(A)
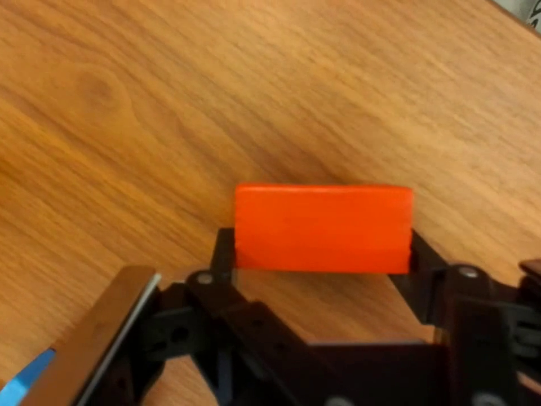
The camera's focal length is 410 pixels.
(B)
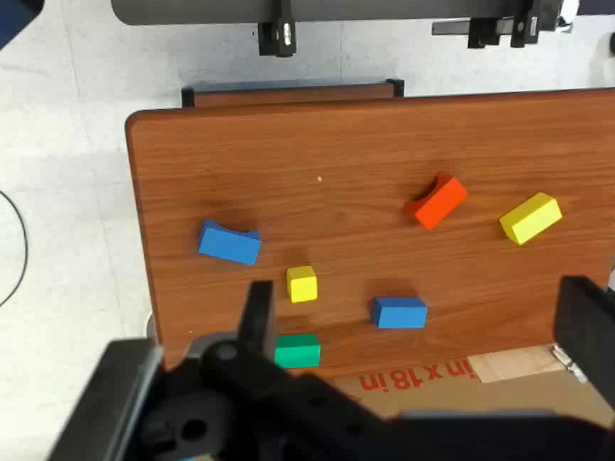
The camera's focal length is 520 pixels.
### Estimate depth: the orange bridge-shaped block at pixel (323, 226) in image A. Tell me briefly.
Looks like 14.8 centimeters.

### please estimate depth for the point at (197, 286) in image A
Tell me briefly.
11.7 centimeters or so.

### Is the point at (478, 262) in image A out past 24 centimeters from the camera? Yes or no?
no

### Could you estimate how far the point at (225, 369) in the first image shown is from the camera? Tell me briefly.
Maybe 10.0 centimeters.

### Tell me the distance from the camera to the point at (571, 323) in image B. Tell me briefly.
Maybe 15.0 centimeters.

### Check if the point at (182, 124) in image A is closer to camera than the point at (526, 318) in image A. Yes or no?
no

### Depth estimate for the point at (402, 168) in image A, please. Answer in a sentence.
That's 17.5 centimeters.

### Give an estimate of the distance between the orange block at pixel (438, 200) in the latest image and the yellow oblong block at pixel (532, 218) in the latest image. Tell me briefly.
~13.1 centimeters

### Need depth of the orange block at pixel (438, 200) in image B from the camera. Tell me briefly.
Roughly 59.3 centimeters from the viewpoint.

